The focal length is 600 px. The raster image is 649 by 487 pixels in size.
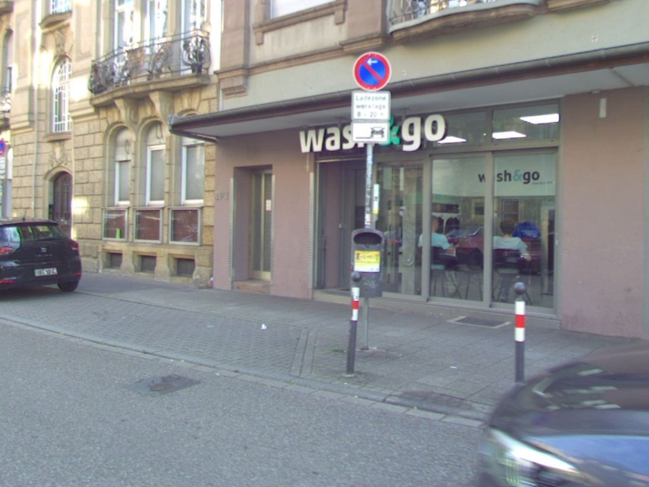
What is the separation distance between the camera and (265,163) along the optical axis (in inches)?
442

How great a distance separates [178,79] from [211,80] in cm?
74

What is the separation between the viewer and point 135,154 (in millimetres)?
14524

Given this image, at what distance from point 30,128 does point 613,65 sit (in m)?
16.7

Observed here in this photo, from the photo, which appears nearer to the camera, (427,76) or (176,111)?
(427,76)

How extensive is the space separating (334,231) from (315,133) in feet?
6.44

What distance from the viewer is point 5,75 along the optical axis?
1976cm

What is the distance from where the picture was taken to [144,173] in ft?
47.9

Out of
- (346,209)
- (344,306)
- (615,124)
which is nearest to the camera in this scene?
(615,124)

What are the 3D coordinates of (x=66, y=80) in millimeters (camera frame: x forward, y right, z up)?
(17326, -7321, 4530)

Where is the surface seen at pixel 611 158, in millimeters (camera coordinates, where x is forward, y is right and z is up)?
(7094, 3519, 1003)

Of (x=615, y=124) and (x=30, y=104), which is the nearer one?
(x=615, y=124)

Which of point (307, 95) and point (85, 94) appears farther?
point (85, 94)

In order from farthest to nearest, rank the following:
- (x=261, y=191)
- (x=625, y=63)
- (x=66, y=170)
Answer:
1. (x=66, y=170)
2. (x=261, y=191)
3. (x=625, y=63)

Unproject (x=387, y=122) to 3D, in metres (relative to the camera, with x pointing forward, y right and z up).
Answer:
(6.45, 0.69, 1.28)

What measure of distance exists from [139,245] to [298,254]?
17.0 feet

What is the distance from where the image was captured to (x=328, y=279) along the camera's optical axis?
10.7 meters

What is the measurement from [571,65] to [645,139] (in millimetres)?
1330

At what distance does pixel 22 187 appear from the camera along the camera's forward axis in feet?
60.5

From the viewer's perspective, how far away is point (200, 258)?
495 inches

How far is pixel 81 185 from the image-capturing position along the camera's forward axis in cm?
1616

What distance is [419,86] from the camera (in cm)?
760

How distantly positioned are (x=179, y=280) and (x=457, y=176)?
21.8ft
